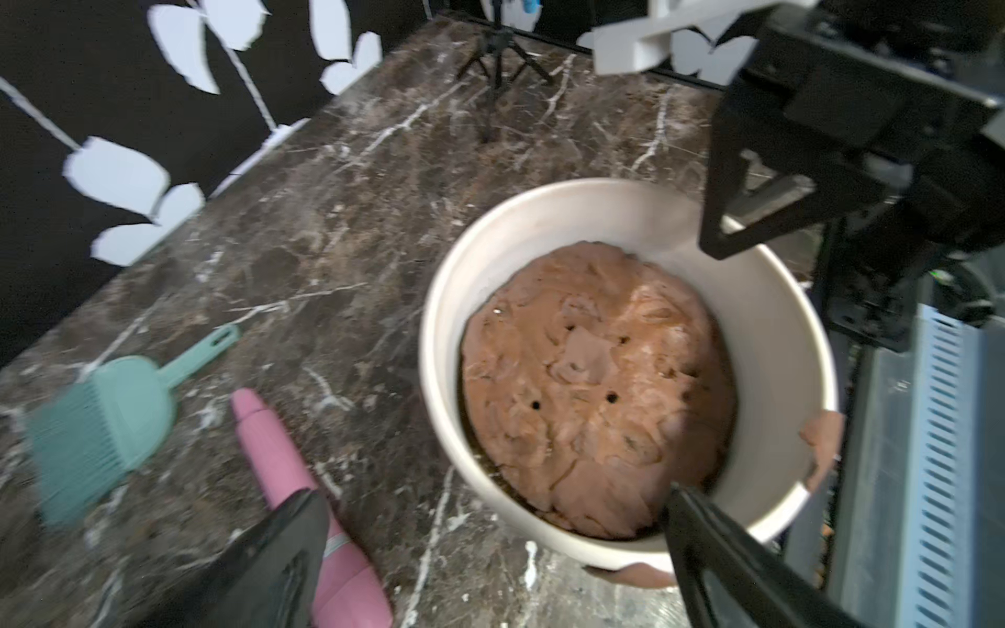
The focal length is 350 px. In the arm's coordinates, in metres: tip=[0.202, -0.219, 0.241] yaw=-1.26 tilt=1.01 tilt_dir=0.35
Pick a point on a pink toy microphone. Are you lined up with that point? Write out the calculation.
Pink toy microphone: at (350, 603)
Where the gripper would land if lowered straight down: (502, 512)
Error right in the image: about -0.107 m
Error up in the image: about -0.046 m
Image right, in the arm's axes = (cos(yaw), sin(yaw)) = (cos(-1.26), sin(-1.26)) = (0.306, -0.952)
Image up, in the arm's axes = (-sin(yaw), cos(yaw)) = (0.952, 0.306)
Move = error right * image right + error up * image up = -0.107 * (0.306, -0.952) + (-0.046) * (0.952, 0.306) = (-0.077, 0.088) m
Goal = tip + move = (0.202, -0.219) + (-0.077, 0.088) = (0.125, -0.131) m
Length of the move = sqrt((-0.077)^2 + 0.088^2) = 0.117 m
Lined up (within 0.02 m)? 0.117 >= 0.02, so no
